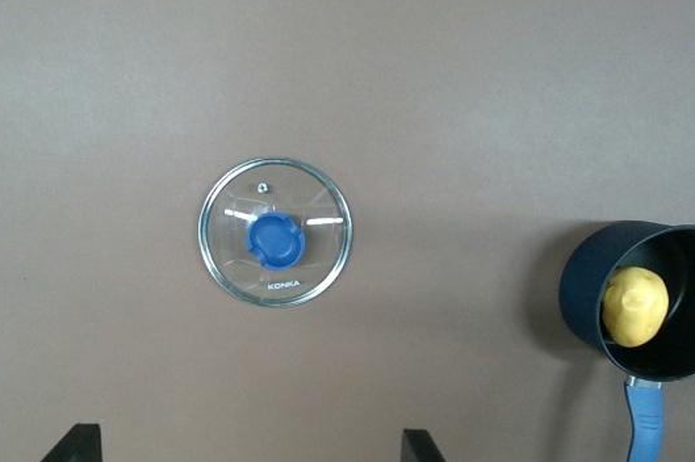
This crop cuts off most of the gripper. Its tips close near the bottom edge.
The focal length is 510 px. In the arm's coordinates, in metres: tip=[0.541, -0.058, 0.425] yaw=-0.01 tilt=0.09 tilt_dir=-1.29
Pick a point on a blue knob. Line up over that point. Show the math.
Blue knob: at (275, 239)
Spot straight below the gripper: (265, 265)
Offset right in the picture ≈ 0.011 m
Offset up in the picture ≈ 0.028 m
Picture right, in the arm's axes = (cos(yaw), sin(yaw)) = (cos(-0.01), sin(-0.01)) = (1.000, -0.010)
Picture up, in the arm's axes = (-sin(yaw), cos(yaw)) = (0.010, 1.000)
Move = offset right × picture right + offset up × picture up = 0.011 × (1.000, -0.010) + 0.028 × (0.010, 1.000) = (0.011, 0.028) m
Target = tip + move = (0.541, -0.058) + (0.011, 0.028) = (0.552, -0.030) m
Distance to move = √(0.011² + 0.028²) = 0.030 m
Lined up before the move (within 0.02 m)? 0.030 ≥ 0.02, so no
